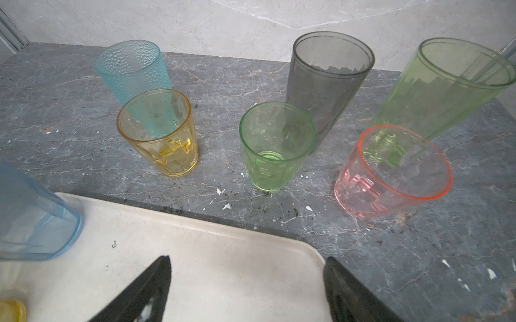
Q: Which border of the frame, right or left, lies furthest from the tall translucent blue tumbler @ x=40, y=224?
A: right
Q: Bucketing x into two bins where bin 0 is the right half, which does the tall translucent blue tumbler @ x=40, y=224 fall in, column 1 or column 0?
A: column 1
